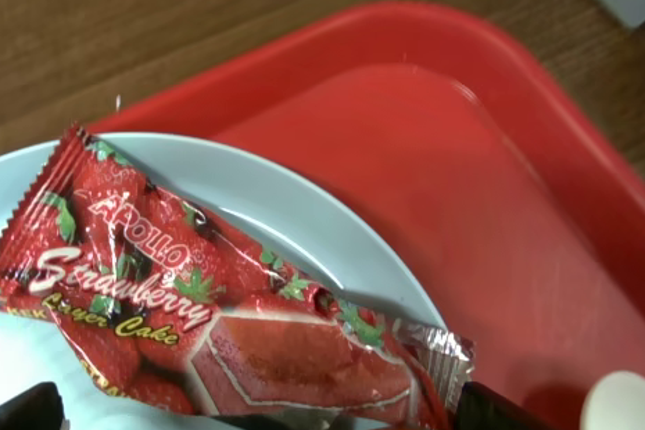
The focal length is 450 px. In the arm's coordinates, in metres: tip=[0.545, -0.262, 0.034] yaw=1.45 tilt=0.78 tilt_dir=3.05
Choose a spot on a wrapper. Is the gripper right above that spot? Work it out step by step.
Wrapper: pixel (204, 330)
Going straight down, the gripper lands at: (259, 405)
Gap right in the picture ≈ -0.014 m
Gap up in the picture ≈ 0.016 m
Picture right, in the arm's axes = (cos(yaw), sin(yaw)) = (cos(1.45), sin(1.45)) = (0.121, 0.993)
Picture up, in the arm's axes = (-sin(yaw), cos(yaw)) = (-0.993, 0.121)
Move = gap right * picture right + gap up * picture up = -0.014 * (0.121, 0.993) + 0.016 * (-0.993, 0.121) = (-0.018, -0.012) m
Goal = tip + move = (0.545, -0.262) + (-0.018, -0.012) = (0.527, -0.274) m
Distance to move = sqrt((-0.018)^2 + (-0.012)^2) = 0.022 m
Lined up (within 0.02 m)? 0.022 >= 0.02, so no
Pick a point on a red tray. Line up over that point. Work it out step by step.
Red tray: pixel (396, 100)
Going straight down, the gripper lands at: (259, 405)
Gap right in the picture ≈ 0.045 m
Gap up in the picture ≈ 0.100 m
Picture right, in the arm's axes = (cos(yaw), sin(yaw)) = (cos(1.45), sin(1.45)) = (0.121, 0.993)
Picture up, in the arm's axes = (-sin(yaw), cos(yaw)) = (-0.993, 0.121)
Move = gap right * picture right + gap up * picture up = 0.045 * (0.121, 0.993) + 0.100 * (-0.993, 0.121) = (-0.094, 0.057) m
Goal = tip + move = (0.545, -0.262) + (-0.094, 0.057) = (0.451, -0.205) m
Distance to move = sqrt((-0.094)^2 + 0.057^2) = 0.110 m
Lined up already (within 0.02 m)? 0.110 >= 0.02, so no
